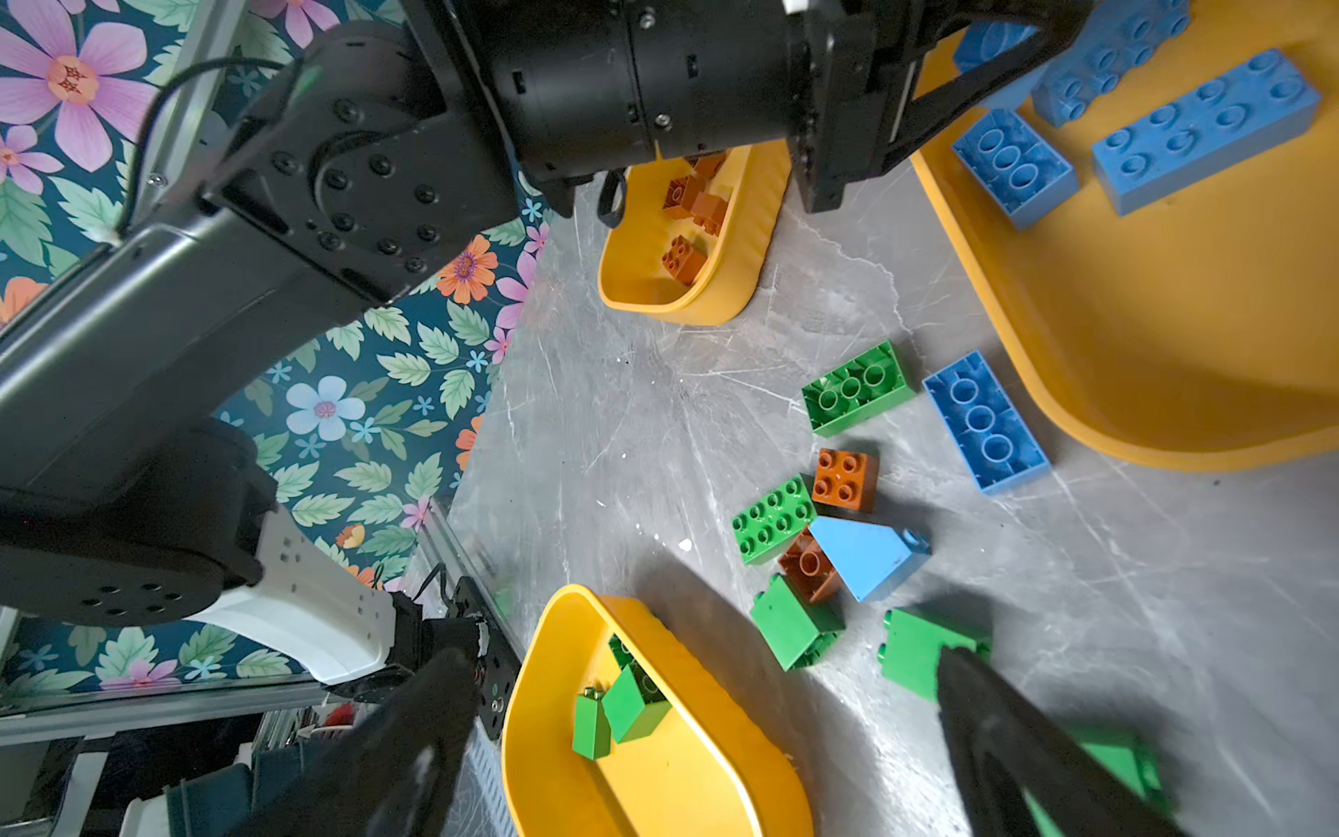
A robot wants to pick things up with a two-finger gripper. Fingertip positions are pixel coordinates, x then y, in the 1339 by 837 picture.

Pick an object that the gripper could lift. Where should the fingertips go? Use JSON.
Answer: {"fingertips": [[664, 276], [702, 243]]}

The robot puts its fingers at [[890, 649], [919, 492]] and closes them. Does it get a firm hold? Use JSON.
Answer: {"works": false, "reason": "blocked"}

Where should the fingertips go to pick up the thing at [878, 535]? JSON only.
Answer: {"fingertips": [[820, 561], [876, 495]]}

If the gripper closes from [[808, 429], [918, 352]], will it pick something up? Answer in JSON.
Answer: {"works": true}

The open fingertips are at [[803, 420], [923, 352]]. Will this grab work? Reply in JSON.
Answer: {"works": true}

